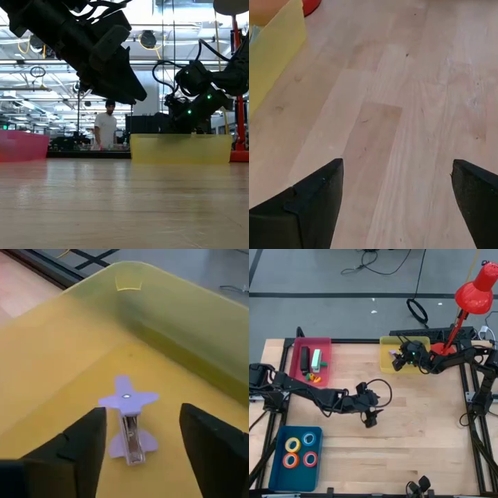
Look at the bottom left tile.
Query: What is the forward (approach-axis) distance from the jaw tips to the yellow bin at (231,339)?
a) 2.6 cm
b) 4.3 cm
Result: b
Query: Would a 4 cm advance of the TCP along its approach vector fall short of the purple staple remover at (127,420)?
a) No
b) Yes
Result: a
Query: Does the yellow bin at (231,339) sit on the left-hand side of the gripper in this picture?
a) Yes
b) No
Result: b
